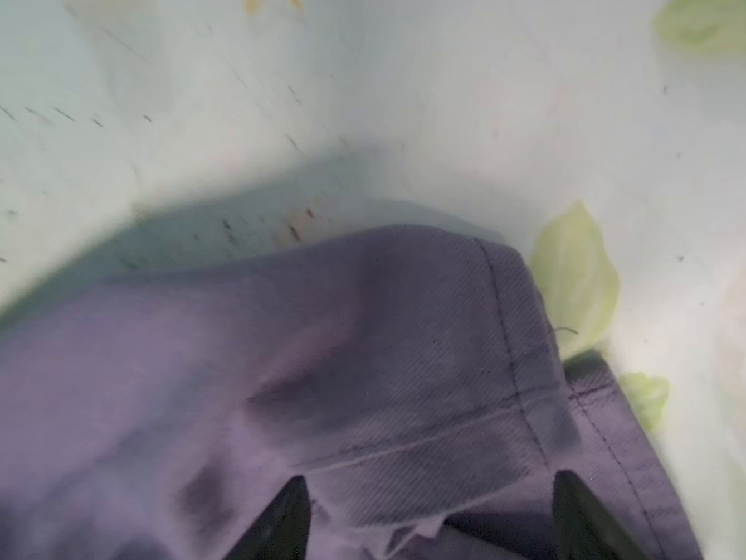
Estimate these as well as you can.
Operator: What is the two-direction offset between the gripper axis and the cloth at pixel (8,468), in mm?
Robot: 180 millimeters left, then 56 millimeters down
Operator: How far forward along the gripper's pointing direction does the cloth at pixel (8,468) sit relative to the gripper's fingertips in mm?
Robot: about 45 millimeters
